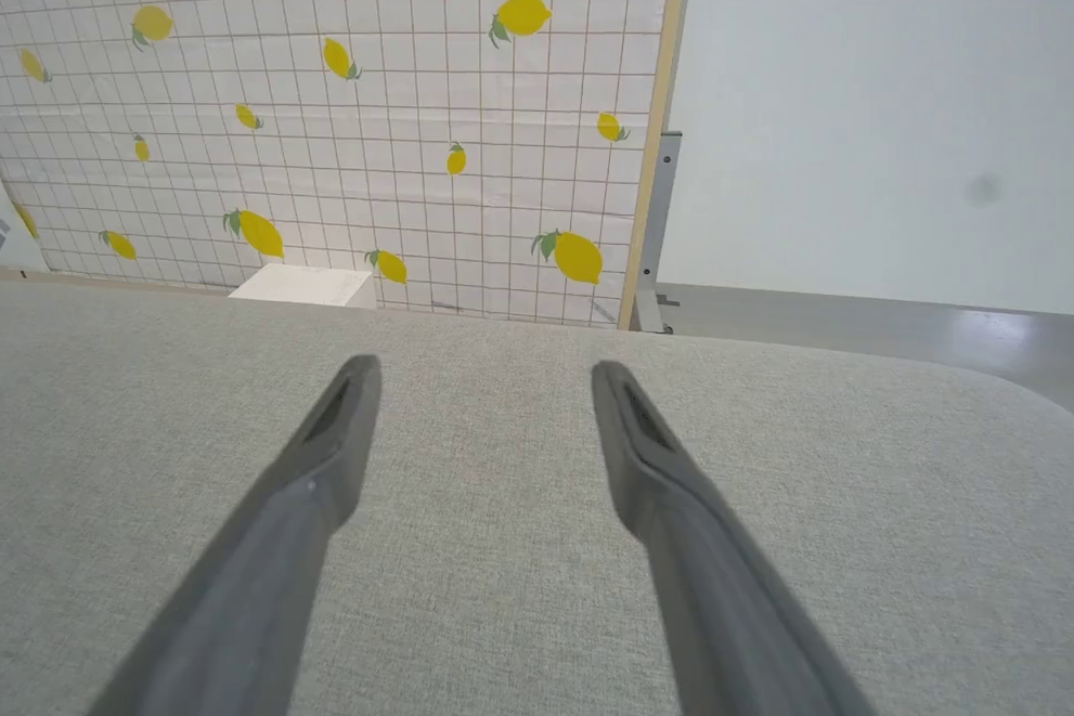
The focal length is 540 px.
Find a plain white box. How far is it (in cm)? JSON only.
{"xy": [302, 284], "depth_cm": 96.9}
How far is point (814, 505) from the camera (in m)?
0.269
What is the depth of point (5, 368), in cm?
37.8
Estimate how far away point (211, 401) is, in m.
0.341
